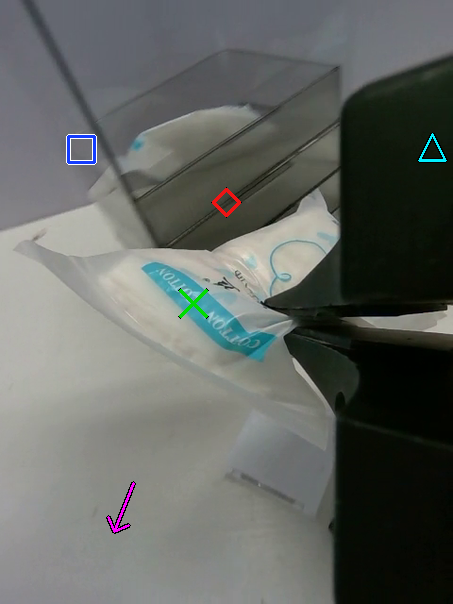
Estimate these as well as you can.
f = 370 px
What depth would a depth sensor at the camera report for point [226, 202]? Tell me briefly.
I'd estimate 33.2cm.
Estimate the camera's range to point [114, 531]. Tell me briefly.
I'd say 27.7cm.
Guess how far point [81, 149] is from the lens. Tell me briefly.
Estimated at 58.5cm.
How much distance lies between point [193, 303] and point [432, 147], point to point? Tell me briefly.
Approximately 10.3cm.
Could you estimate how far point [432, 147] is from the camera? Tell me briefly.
Approximately 2.9cm.
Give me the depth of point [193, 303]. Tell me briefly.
Depth: 12.8cm.
